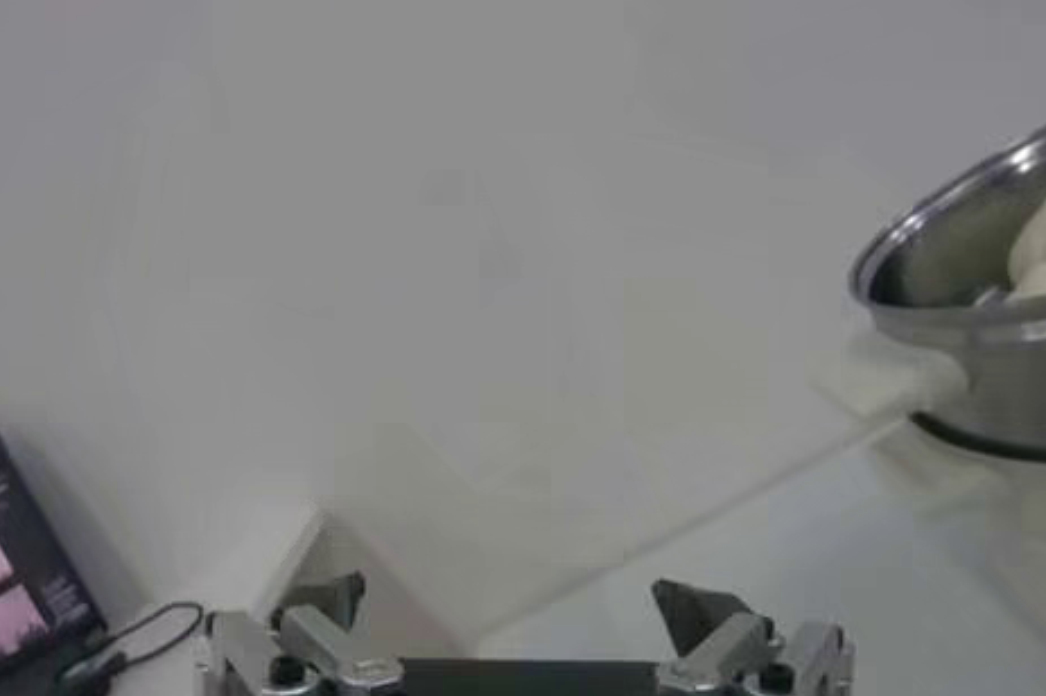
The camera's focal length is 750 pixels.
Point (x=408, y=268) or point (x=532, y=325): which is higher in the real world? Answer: Point (x=408, y=268)
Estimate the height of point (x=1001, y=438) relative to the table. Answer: 15.8 centimetres
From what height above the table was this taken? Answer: 36.5 centimetres
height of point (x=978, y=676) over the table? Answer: 0.0 centimetres
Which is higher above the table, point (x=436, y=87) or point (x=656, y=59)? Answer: Point (x=436, y=87)
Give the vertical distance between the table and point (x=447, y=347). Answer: 27.1 centimetres
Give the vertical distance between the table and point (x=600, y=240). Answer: 28.3 centimetres
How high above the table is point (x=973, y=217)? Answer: 20.6 centimetres
